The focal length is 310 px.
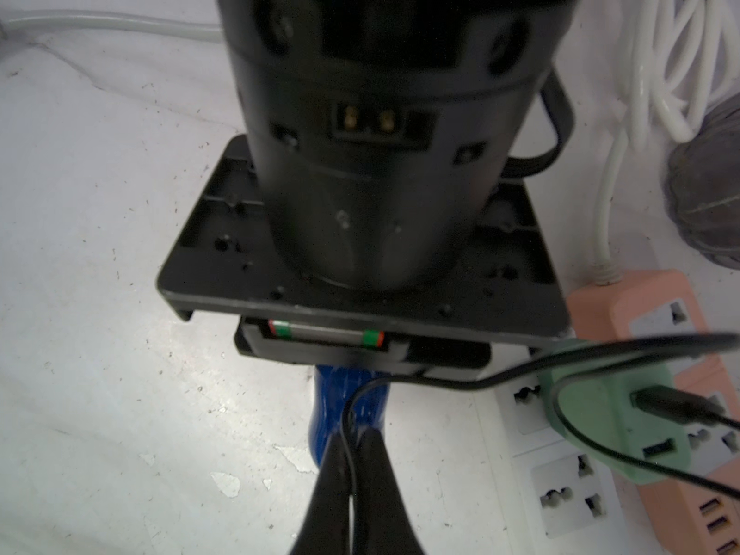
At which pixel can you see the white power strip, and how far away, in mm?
(558, 495), 168 mm

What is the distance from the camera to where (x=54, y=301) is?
0.551 feet

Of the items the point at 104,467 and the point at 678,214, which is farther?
the point at 678,214

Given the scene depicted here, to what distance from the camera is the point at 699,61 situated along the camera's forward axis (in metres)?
0.20

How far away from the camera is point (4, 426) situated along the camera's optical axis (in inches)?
6.44

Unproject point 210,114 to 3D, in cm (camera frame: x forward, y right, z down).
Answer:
(18.0, -9.6, -9.1)

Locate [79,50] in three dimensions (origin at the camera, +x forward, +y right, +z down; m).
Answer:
(0.172, -0.173, -0.126)

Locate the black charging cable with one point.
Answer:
[670,404]

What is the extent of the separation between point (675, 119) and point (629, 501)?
0.21m

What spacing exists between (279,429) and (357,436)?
0.11 m

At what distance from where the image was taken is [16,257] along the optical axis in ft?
0.55

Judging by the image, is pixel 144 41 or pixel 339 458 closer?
pixel 339 458

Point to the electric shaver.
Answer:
(327, 417)

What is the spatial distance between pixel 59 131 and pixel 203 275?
0.19m

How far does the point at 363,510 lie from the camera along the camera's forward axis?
68 millimetres

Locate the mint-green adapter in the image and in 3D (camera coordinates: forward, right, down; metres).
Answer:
(601, 432), at (0.129, 0.090, 0.056)

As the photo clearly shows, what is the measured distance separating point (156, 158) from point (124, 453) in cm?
16.0

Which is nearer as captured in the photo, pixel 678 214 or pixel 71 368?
pixel 71 368

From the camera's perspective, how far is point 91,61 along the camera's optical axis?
17.3cm

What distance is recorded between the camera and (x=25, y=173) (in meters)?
0.17

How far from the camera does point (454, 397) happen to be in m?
0.19
